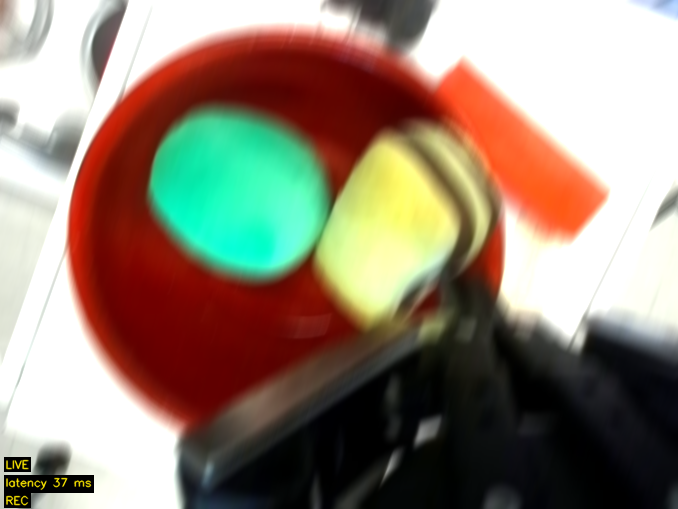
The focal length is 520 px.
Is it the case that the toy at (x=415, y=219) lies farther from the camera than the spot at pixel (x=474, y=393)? Yes
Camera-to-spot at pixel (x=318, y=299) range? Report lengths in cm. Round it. Estimated at 25 centimetres.
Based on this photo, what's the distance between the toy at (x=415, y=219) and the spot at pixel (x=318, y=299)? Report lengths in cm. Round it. It comes to 10 centimetres.
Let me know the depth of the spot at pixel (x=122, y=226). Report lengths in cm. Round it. The depth is 21 centimetres.
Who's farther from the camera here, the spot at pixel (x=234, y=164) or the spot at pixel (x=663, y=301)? the spot at pixel (x=663, y=301)
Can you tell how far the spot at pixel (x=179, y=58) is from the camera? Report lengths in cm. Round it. About 18 centimetres.
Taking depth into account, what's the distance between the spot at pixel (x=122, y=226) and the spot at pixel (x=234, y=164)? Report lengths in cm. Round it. They're about 6 centimetres apart.
